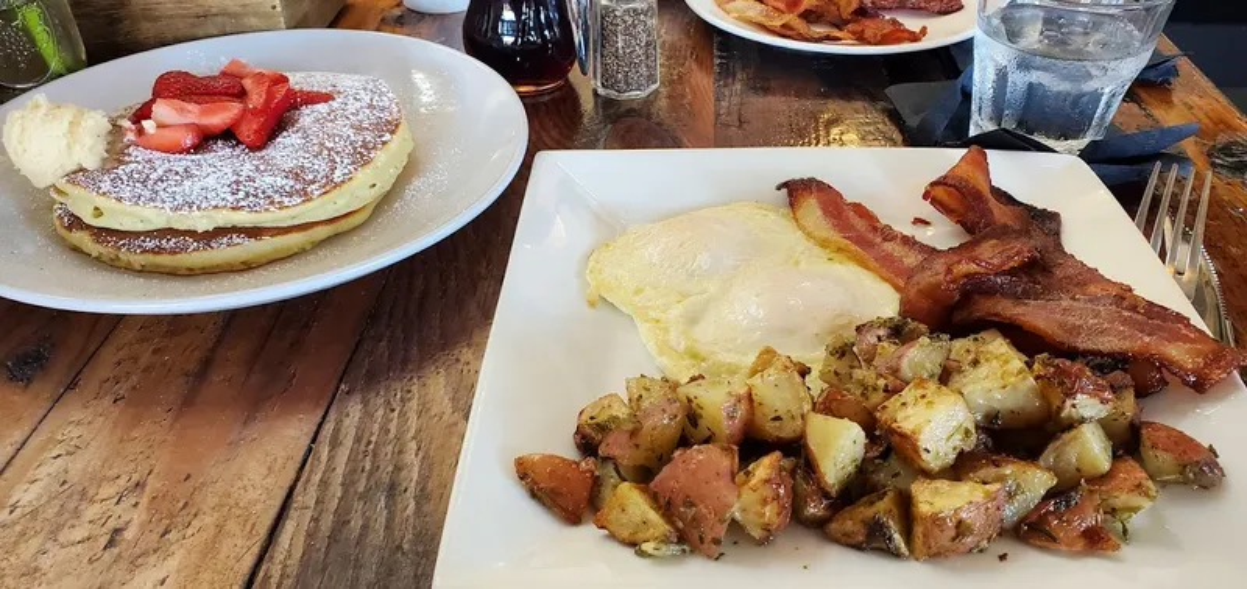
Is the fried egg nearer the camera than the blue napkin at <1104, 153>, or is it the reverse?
The fried egg

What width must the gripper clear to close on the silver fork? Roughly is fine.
1 inch

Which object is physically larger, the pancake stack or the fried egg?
The pancake stack

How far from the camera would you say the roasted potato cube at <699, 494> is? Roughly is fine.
14 inches

